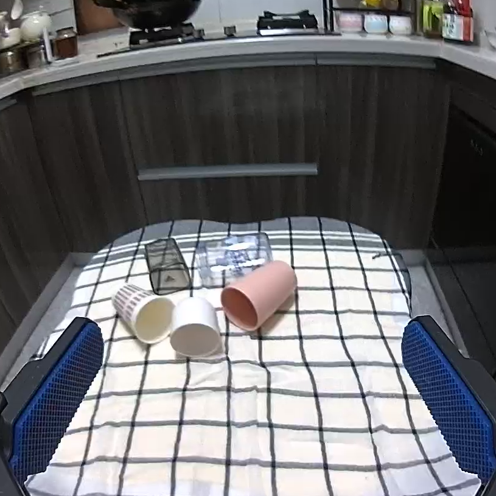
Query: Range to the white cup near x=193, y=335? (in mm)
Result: about 474 mm
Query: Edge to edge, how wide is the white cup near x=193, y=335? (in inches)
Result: about 2.4 in
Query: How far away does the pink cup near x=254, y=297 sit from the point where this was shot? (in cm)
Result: about 50.4 cm
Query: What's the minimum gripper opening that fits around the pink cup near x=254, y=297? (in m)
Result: about 0.066 m
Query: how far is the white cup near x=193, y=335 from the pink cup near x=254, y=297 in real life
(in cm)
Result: about 9.8 cm
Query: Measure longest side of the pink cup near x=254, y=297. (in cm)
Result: about 12.0 cm
